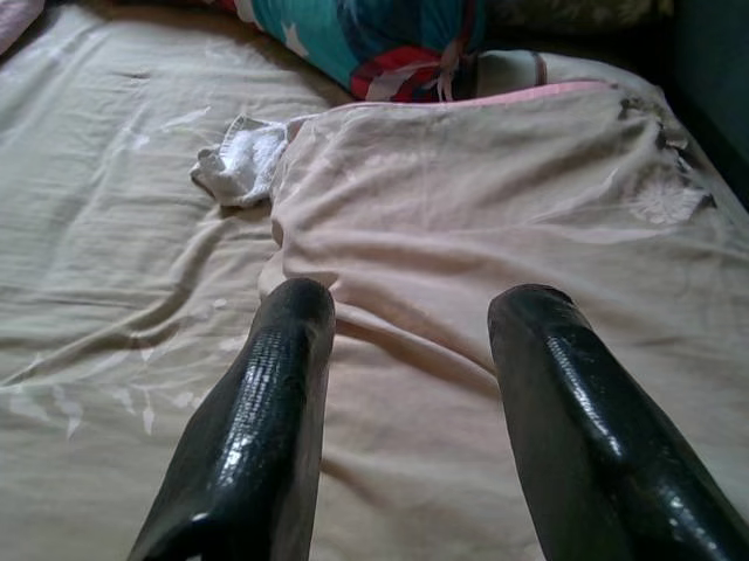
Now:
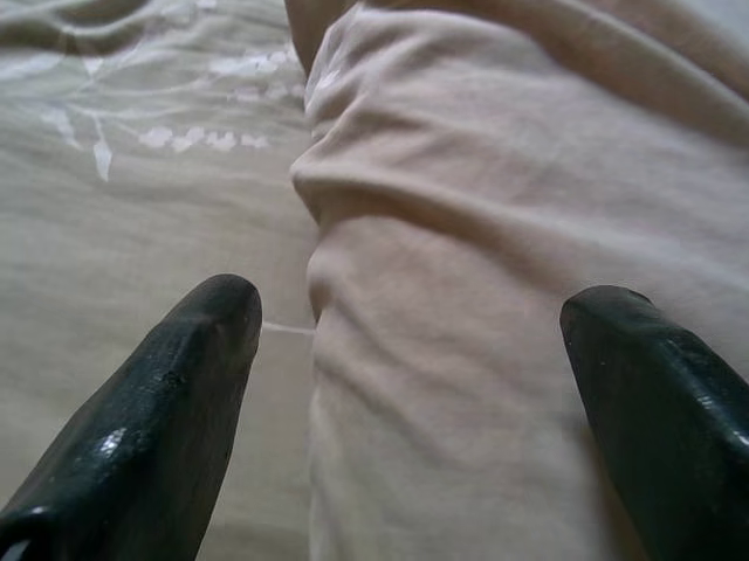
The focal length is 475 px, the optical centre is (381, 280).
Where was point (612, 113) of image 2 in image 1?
[418, 389]
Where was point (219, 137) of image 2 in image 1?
hidden
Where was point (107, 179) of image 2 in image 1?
[150, 433]
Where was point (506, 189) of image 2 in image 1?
[355, 443]
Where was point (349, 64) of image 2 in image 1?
hidden
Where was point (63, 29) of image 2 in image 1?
[131, 335]
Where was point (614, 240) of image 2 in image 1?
[409, 468]
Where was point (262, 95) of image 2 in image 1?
hidden
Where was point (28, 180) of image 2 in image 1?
[101, 439]
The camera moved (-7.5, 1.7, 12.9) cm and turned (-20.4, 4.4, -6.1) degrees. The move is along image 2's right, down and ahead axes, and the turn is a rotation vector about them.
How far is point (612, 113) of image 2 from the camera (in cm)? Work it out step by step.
Match in image 1: (418, 389)
Lens distortion: small
Without the rotation = (418, 389) rotated by (20.4, -4.4, 6.1) degrees = (378, 219)
Disparity in x = 378 - 612 = -234 px
Pixels from centre = 378 - 381 = -3 px
Depth = (focal length * move right - pixels from centre * move ahead) / disparity = (475 * (-7.5) - (-3) * 12.9) / (-234) = (-3562.5 - (-38.7)) / (-234) = -3523.8 / (-234) = 15.1 cm
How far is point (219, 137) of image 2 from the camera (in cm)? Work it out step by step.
Match in image 1: hidden, so can't triangulate
Depth ~ 25.4 cm
